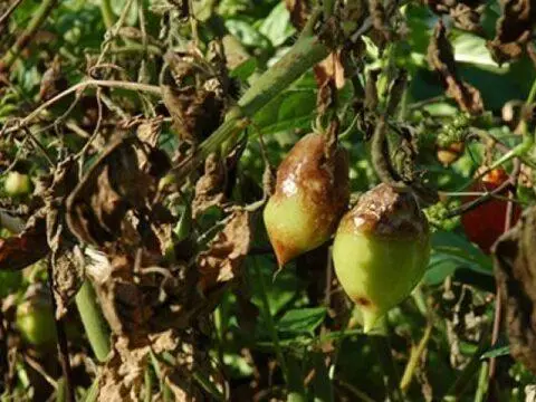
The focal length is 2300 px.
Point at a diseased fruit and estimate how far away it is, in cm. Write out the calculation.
Location: (381, 250)
Edges: (365, 331), (392, 189)
Size in pixels = √((392 − 365)² + (331 − 189)²) = 145 px
Physical size ≈ 6.0 cm
Distance = focal length × physical size ÷ size in pixels = 2300 × 6.0 ÷ 145 = 95.2 cm
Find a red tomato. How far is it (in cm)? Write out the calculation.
Location: (488, 212)
Edges: (480, 248), (497, 169)
Size in pixels = √((497 − 480)² + (248 − 169)²) = 81 px
Physical size ≈ 4.2 cm
Distance = focal length × physical size ÷ size in pixels = 2300 × 4.2 ÷ 81 = 119.3 cm
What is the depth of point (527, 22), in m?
0.882
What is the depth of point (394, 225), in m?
0.949
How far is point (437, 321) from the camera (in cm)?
130.2
